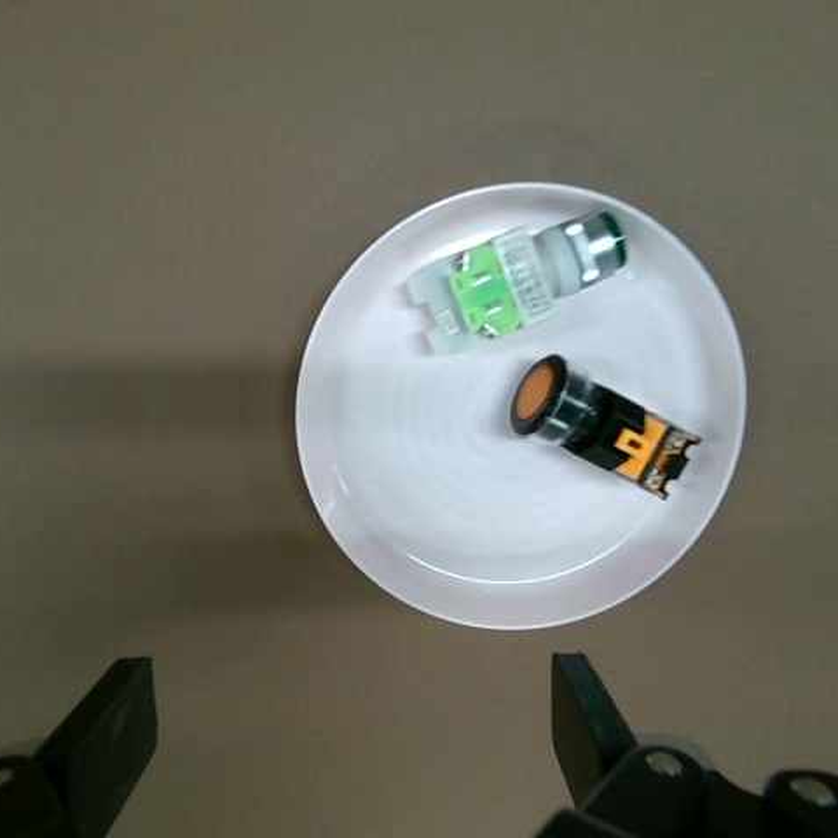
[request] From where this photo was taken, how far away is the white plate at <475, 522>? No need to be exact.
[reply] ~30 centimetres
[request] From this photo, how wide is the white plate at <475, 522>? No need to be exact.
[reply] ~18 centimetres
